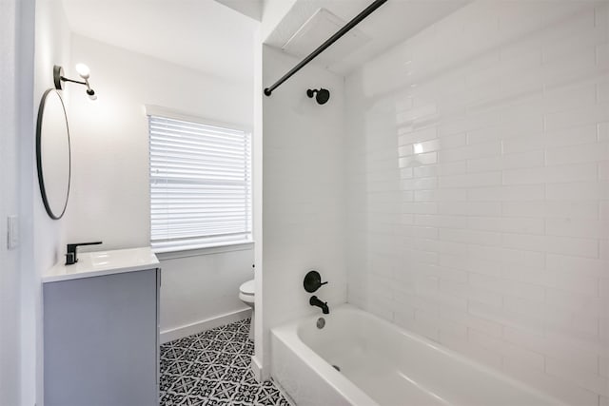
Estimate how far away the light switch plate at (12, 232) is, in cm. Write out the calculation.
Edge pixels: (12, 215), (12, 249)
Actual size ≈ 12.4 cm
Apparent size = 249 - 215 = 34 px
Focal length ≈ 250 px
Distance from the camera = focal length × actual size / apparent size = 250 × 12.4 / 34 = 91.2 cm
